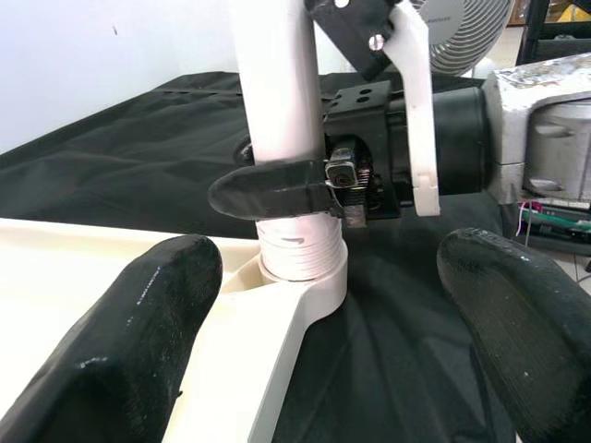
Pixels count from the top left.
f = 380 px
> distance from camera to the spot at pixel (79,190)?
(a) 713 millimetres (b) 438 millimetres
(b) 438 millimetres
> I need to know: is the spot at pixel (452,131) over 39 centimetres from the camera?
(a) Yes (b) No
(b) No
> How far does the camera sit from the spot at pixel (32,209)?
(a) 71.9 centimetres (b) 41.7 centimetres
(b) 41.7 centimetres
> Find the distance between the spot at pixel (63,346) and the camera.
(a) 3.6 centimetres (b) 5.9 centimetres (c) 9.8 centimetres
(b) 5.9 centimetres
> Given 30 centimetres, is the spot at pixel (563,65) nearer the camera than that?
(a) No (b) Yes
(b) Yes
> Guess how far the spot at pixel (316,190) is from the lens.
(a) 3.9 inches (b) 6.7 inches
(b) 6.7 inches
